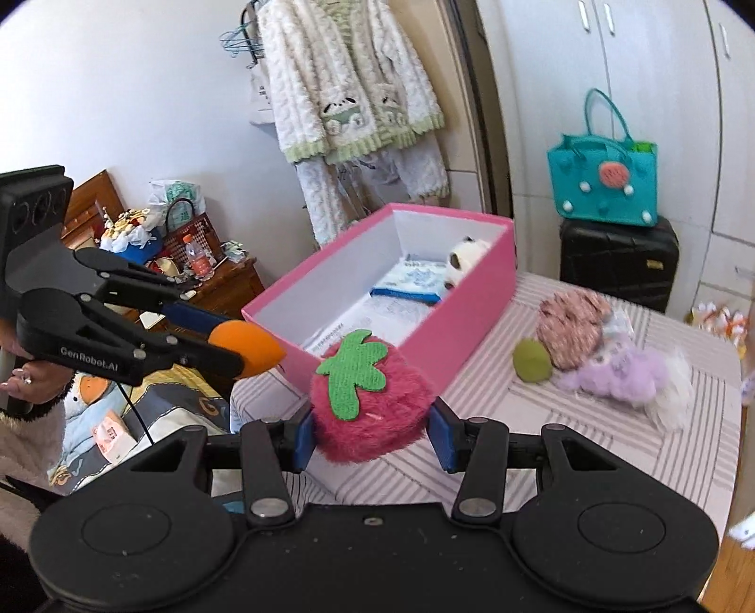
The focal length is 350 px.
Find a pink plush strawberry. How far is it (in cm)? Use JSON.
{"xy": [373, 410], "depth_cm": 12.6}
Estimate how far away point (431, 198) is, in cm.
128.1
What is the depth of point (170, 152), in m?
1.13
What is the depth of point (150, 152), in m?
1.06
